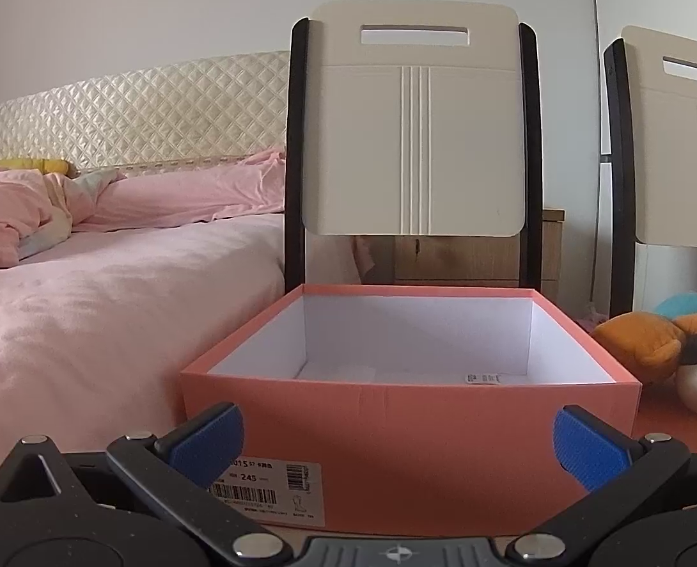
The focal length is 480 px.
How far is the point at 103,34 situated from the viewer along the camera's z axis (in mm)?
1410

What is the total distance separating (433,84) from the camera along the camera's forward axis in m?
0.58

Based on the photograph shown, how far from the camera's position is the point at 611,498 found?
0.217ft

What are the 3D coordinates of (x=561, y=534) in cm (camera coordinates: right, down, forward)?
(3.1, 3.7, 5.9)

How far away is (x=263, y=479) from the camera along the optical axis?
0.969 ft

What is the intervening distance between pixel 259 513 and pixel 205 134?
1.26 meters

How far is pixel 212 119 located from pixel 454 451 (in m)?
1.31

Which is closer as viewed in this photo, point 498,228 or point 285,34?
point 498,228

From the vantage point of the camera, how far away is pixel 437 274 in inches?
41.68

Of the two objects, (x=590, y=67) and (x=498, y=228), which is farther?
(x=590, y=67)

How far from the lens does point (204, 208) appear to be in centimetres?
104.1

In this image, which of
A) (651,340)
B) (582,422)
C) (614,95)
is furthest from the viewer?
(614,95)

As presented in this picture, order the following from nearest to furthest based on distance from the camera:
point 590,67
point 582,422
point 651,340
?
point 582,422 → point 651,340 → point 590,67

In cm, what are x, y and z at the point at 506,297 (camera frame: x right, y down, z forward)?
(19.2, 1.6, 56.3)

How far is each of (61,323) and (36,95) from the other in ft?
5.53

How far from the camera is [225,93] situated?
4.363ft

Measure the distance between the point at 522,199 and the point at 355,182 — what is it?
21.7 centimetres

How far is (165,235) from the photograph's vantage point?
28.30 inches

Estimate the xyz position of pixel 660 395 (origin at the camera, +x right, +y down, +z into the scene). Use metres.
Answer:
(0.311, 0.113, 0.399)

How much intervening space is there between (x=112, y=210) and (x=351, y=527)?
0.98m

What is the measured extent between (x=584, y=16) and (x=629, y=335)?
137.7 centimetres

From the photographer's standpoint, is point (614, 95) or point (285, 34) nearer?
point (614, 95)

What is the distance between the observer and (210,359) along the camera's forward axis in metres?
0.34
